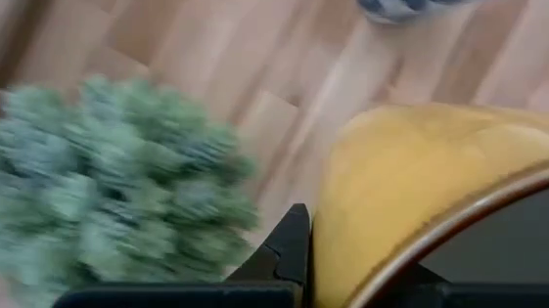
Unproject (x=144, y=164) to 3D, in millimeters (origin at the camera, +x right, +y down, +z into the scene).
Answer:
(-59, 5, 148)

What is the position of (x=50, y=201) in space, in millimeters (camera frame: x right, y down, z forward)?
(-94, 20, 136)

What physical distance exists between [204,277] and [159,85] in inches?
6.50

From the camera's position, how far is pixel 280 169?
277mm

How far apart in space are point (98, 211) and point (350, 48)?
0.23 metres

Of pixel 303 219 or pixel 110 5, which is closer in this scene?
pixel 303 219

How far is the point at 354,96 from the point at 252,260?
236mm

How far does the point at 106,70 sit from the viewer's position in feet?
0.84

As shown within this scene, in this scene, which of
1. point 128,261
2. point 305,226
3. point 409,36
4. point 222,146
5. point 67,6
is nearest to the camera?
point 305,226

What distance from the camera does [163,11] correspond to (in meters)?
0.26

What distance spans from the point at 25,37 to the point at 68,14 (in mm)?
36

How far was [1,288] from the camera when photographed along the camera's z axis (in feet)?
0.87

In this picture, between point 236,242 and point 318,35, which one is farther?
point 318,35

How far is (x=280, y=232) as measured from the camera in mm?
81

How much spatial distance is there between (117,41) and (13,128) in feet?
0.43

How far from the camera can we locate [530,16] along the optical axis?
0.938 ft

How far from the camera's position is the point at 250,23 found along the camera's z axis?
0.865 feet

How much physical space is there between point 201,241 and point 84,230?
0.05 metres

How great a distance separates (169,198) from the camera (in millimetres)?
150

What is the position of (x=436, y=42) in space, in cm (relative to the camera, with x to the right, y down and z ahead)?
(14.6, -10.0, 28.0)

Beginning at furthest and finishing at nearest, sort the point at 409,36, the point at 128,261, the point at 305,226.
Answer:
the point at 409,36 > the point at 128,261 > the point at 305,226

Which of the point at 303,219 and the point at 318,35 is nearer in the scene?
the point at 303,219

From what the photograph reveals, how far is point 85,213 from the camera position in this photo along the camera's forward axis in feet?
0.44
